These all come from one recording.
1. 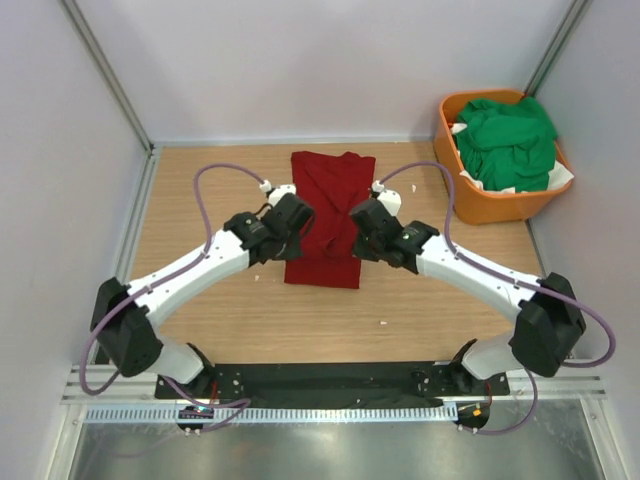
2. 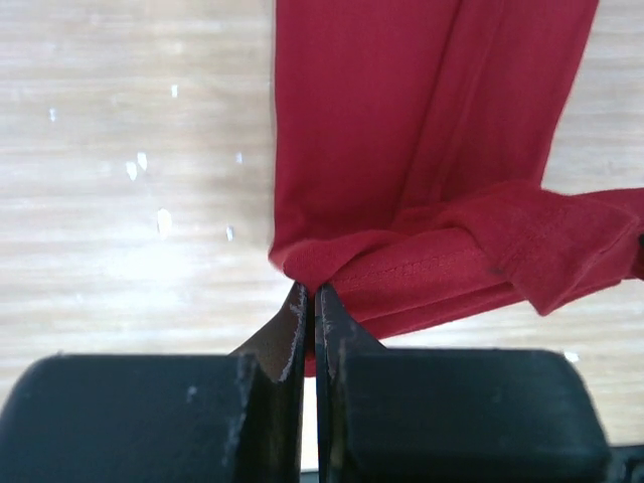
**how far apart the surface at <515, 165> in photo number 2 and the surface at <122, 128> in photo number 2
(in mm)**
275

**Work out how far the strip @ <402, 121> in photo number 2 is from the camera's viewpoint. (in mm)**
268

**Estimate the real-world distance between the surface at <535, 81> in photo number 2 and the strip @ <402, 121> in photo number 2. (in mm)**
97

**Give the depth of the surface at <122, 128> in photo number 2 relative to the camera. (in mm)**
262

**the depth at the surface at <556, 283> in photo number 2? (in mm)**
152

